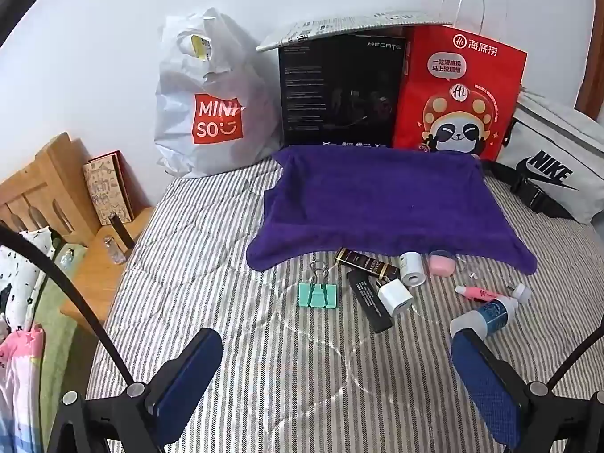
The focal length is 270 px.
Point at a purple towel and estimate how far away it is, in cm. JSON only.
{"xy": [380, 201], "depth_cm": 40.8}
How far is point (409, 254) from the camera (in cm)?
31.4
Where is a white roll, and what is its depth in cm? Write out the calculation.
Position in the image: (412, 273)
Endpoints: (408, 251), (415, 286)
Size in pixels = √((415 − 408)² + (286 − 251)²) = 36 px
True size ≈ 4.1 cm
Distance from the camera = focal length × true size ÷ size in pixels = 270 × 4.1 ÷ 36 = 30.8 cm
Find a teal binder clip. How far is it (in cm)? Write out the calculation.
Position in the image: (316, 295)
Endpoints: (300, 283), (335, 284)
Size in pixels = √((335 − 300)² + (284 − 283)²) = 35 px
True size ≈ 3.8 cm
Distance from the camera = focal length × true size ÷ size in pixels = 270 × 3.8 ÷ 35 = 29.3 cm
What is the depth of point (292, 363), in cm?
25.3
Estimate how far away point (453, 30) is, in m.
0.302
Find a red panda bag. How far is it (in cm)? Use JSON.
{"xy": [459, 89], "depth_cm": 38.6}
